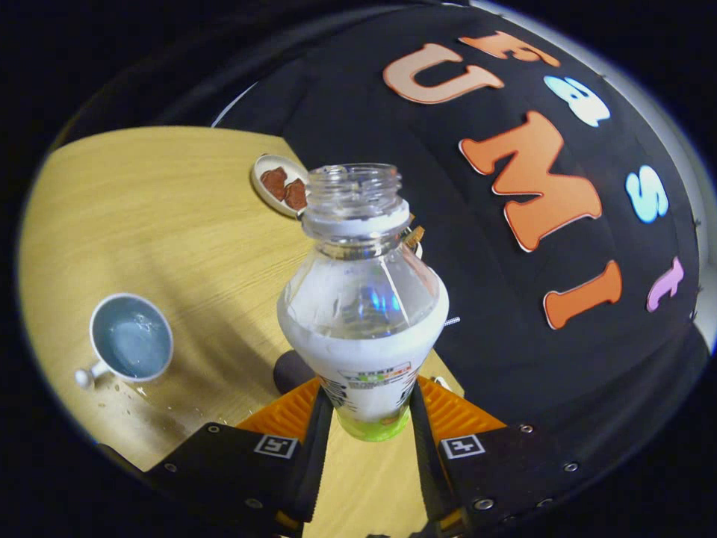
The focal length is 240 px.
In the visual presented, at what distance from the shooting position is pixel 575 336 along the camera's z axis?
482 mm

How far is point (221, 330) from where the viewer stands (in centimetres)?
27.6

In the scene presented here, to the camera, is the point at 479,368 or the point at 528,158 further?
the point at 479,368

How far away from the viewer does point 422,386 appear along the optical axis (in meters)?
0.12

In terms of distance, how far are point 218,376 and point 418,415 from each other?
9.95 inches

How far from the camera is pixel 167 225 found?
0.937ft

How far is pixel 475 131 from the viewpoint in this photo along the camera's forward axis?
45.8 cm

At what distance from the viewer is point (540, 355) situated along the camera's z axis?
541 mm

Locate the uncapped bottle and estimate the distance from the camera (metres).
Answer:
[363,314], 0.071 metres

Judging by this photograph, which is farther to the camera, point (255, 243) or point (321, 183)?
point (255, 243)

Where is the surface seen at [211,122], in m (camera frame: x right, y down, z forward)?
(-0.603, -0.679, 0.674)

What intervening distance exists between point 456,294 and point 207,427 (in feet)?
2.06

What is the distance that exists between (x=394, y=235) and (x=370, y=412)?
0.329ft

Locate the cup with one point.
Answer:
(131,346)

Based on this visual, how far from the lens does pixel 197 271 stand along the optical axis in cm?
29.5

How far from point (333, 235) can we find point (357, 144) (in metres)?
0.65

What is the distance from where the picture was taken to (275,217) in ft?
1.58

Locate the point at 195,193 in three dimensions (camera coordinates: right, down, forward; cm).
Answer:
(-29.8, -16.0, 35.3)
